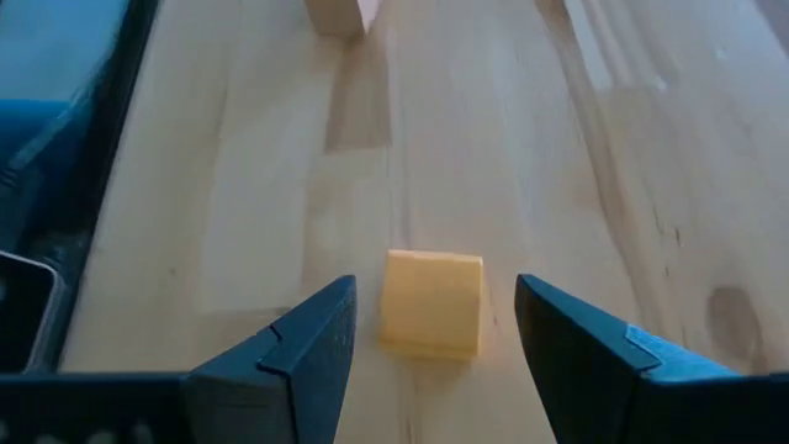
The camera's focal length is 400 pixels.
Prompt: Compute the left/right, up/down and forward/back components of the move to the small orange cube, in the hand frame. A rough figure will do.
Response: Left by 0.00 m, down by 0.01 m, forward by 0.01 m.

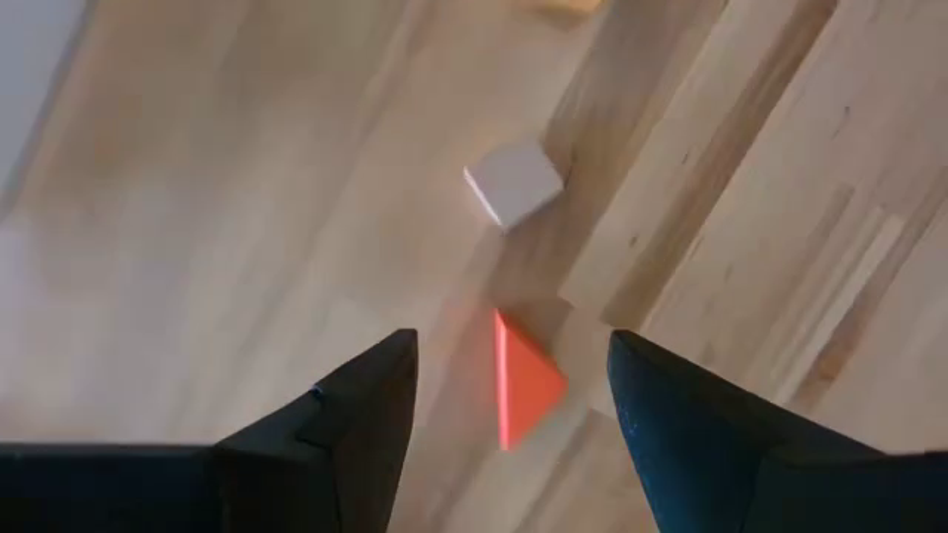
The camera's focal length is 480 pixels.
Prompt: Compute the left/right, up/down and forward/back components of the move to the red wedge, in the hand frame. A rough figure will do.
Response: Right by 0.01 m, down by 0.06 m, forward by 0.08 m.

